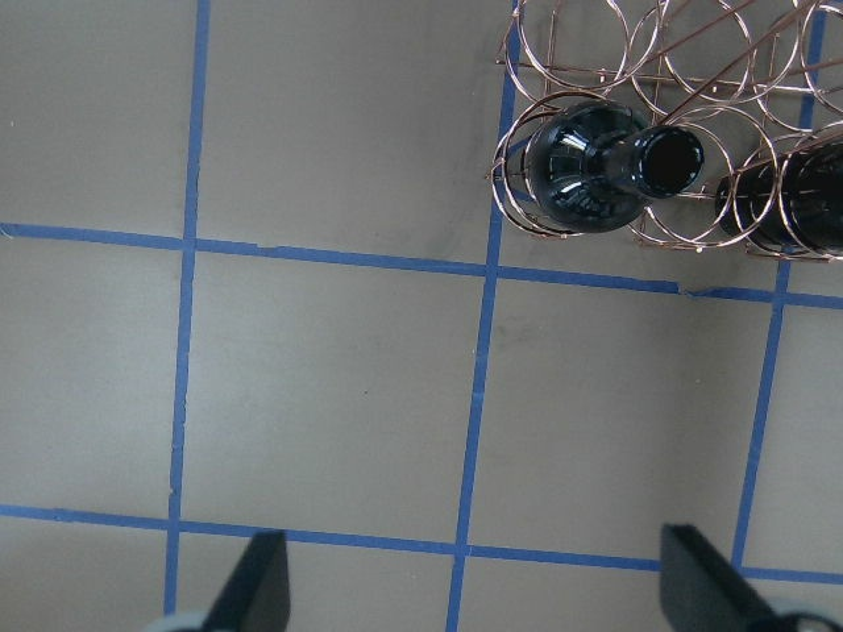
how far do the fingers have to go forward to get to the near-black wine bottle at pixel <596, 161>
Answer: Approx. 14.8 centimetres.
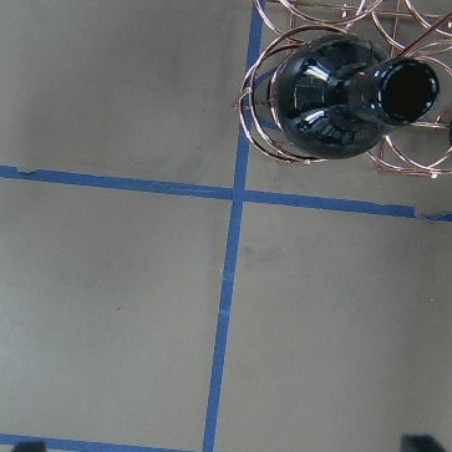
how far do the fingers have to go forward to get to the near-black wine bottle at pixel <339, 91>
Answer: Approx. 14.3 centimetres.
